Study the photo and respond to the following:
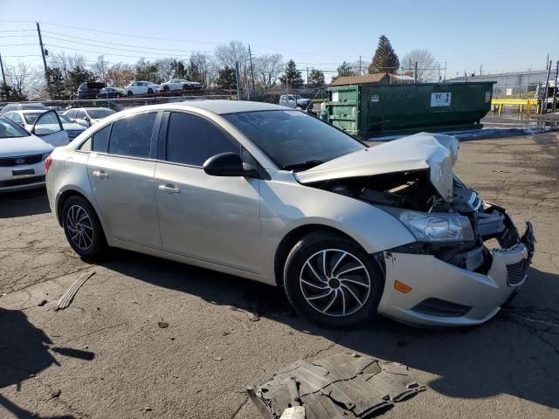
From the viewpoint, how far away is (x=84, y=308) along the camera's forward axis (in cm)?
395

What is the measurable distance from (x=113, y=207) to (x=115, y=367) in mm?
1885

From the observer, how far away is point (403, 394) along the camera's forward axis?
2.65 m

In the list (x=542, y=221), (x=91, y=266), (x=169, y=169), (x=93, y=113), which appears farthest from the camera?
(x=93, y=113)

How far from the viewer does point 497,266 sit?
3.11m

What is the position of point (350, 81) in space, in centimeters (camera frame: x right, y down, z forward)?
(883, -1586, 5675)

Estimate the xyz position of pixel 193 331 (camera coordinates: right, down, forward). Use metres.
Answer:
(-0.65, 0.93, 3.48)

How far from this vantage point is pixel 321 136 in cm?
436

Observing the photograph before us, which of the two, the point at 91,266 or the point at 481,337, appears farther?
the point at 91,266

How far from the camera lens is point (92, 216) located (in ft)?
15.7

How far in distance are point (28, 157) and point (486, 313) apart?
8.45 m

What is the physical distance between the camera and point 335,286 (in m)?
3.28

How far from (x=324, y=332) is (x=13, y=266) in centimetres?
368

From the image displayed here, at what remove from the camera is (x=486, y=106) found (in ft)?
58.5

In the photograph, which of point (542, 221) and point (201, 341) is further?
point (542, 221)

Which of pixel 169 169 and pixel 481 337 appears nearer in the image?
pixel 481 337

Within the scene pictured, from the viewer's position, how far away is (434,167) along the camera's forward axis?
3104 mm

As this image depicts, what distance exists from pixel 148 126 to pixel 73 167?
110 centimetres

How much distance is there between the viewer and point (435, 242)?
3.03 meters

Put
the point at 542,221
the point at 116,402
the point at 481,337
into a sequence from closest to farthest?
1. the point at 116,402
2. the point at 481,337
3. the point at 542,221

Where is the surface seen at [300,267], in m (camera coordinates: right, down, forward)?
(0.15, 0.43, 3.38)

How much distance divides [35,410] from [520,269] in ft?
10.7

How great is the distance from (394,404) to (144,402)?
144 centimetres
